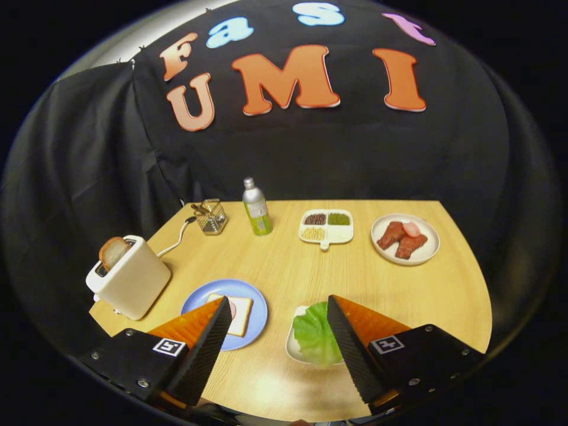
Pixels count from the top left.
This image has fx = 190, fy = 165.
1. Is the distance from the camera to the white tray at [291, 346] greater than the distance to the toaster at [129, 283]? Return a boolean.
false
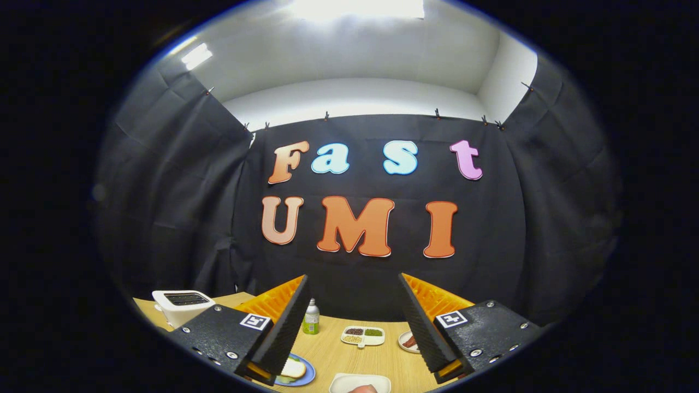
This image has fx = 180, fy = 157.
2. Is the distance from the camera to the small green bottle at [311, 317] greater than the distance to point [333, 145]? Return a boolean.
false
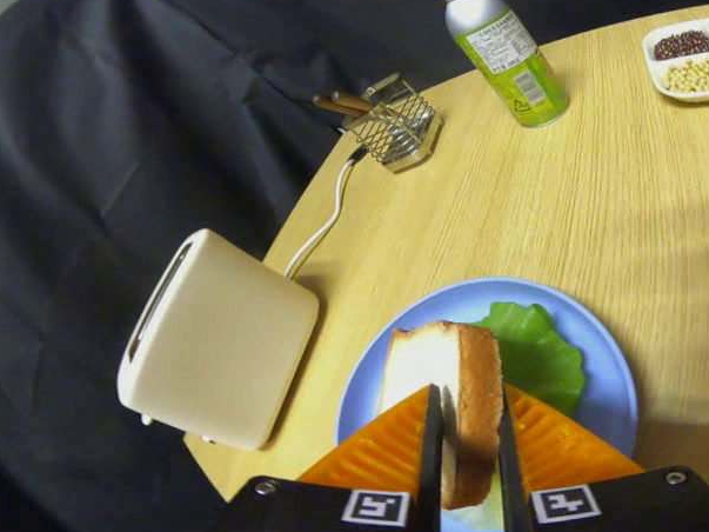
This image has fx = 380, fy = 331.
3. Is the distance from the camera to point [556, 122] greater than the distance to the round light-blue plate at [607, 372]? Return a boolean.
true
